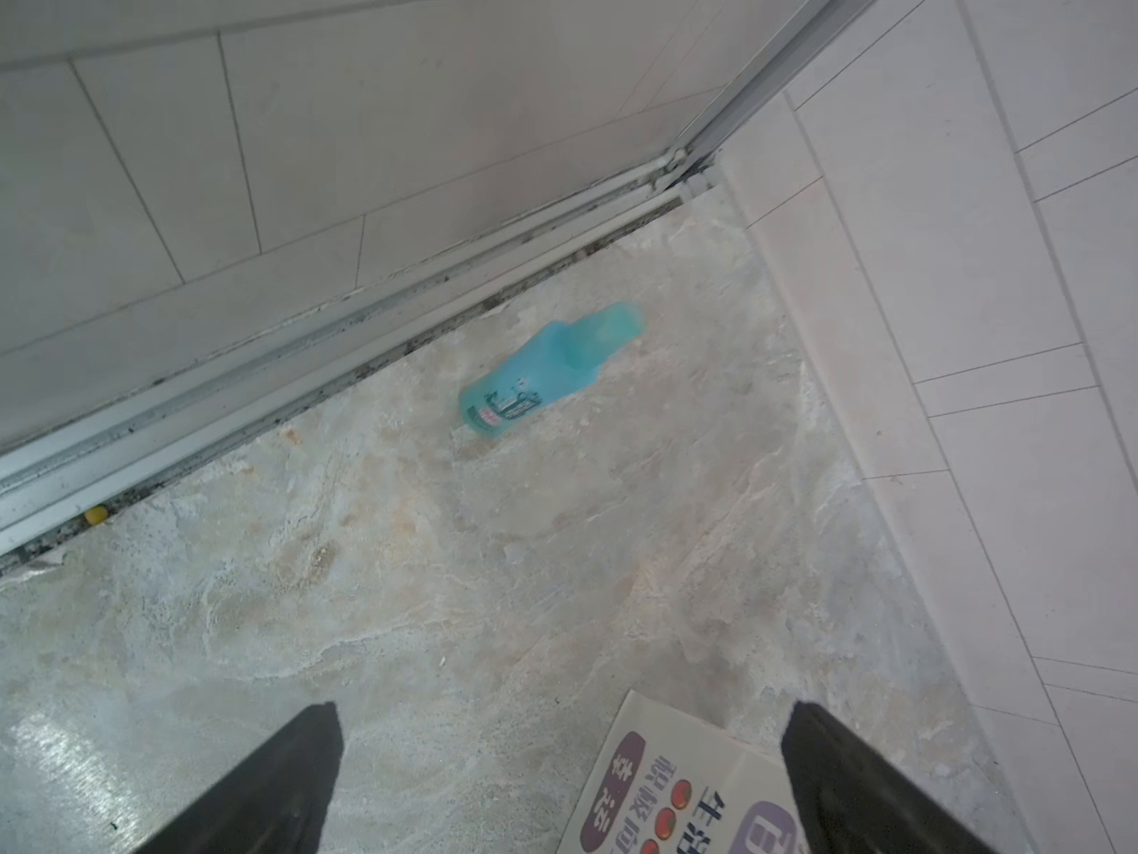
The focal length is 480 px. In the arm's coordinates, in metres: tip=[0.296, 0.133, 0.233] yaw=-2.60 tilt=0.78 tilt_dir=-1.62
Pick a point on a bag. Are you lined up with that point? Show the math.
Bag: at (679, 792)
Where the gripper would land if lowered vertically: (382, 593)
Offset right in the image ~ 0.163 m
Offset up in the image ~ -0.111 m
Image right, in the arm's axes = (cos(yaw), sin(yaw)) = (cos(-2.60), sin(-2.60)) = (-0.857, -0.516)
Image up, in the arm's axes = (-sin(yaw), cos(yaw)) = (0.516, -0.857)
Move = offset right * image right + offset up * image up = 0.163 * (-0.857, -0.516) + (-0.111) * (0.516, -0.857) = (-0.197, 0.011) m
Goal = tip + move = (0.296, 0.133) + (-0.197, 0.011) = (0.099, 0.144) m
Length of the move = sqrt((-0.197)**2 + 0.011**2) = 0.197 m
Lined up (within 0.02 m)? 0.197 >= 0.02, so no
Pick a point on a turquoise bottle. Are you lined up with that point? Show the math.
Turquoise bottle: at (540, 371)
Where the gripper would land if lowered vertically: (382, 593)
Offset right in the image ~ 0.047 m
Offset up in the image ~ 0.105 m
Image right, in the arm's axes = (cos(yaw), sin(yaw)) = (cos(-2.60), sin(-2.60)) = (-0.857, -0.516)
Image up, in the arm's axes = (-sin(yaw), cos(yaw)) = (0.516, -0.857)
Move = offset right * image right + offset up * image up = 0.047 * (-0.857, -0.516) + 0.105 * (0.516, -0.857) = (0.014, -0.114) m
Goal = tip + move = (0.296, 0.133) + (0.014, -0.114) = (0.310, 0.019) m
Length of the move = sqrt(0.014**2 + (-0.114)**2) = 0.115 m
Lined up (within 0.02 m)? 0.115 >= 0.02, so no
